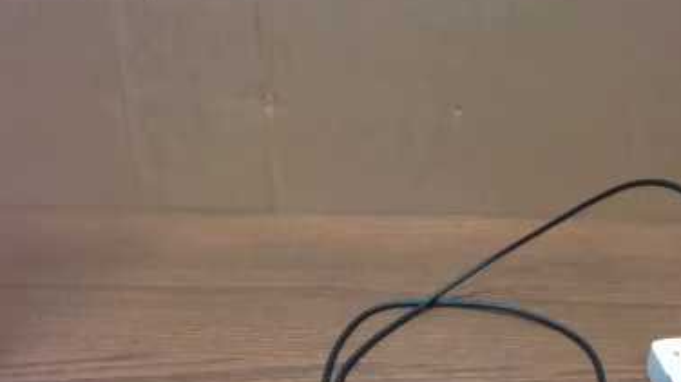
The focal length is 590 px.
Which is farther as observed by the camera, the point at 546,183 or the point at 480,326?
the point at 546,183

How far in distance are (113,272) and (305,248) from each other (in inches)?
6.65

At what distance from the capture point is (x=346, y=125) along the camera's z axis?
0.618 m

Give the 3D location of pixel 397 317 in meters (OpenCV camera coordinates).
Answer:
(0.045, 0.099, 0.450)

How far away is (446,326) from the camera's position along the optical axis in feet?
1.421

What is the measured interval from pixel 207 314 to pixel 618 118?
42.9 centimetres

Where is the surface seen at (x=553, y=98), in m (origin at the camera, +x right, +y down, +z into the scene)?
(0.213, -0.092, 0.571)

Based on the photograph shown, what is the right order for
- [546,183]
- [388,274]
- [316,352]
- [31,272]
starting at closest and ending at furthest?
[316,352], [388,274], [31,272], [546,183]

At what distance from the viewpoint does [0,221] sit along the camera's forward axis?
674mm

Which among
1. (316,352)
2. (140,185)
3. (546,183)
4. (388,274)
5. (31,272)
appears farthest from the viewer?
(140,185)

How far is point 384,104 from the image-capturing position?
0.604m

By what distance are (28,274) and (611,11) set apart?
58.1 centimetres

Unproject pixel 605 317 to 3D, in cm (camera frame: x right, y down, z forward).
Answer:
(20.8, 9.9, 43.1)

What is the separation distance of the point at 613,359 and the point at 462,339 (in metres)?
0.107

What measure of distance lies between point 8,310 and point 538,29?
518 mm

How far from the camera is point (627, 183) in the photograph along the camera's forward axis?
0.568m

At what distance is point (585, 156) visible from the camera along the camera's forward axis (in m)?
0.585

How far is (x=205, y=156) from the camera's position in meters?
0.657

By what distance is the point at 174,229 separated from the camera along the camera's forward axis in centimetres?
63.4

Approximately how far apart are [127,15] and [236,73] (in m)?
0.114

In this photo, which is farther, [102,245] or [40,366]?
[102,245]

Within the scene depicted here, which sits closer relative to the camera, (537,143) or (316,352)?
(316,352)

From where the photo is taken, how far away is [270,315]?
467mm
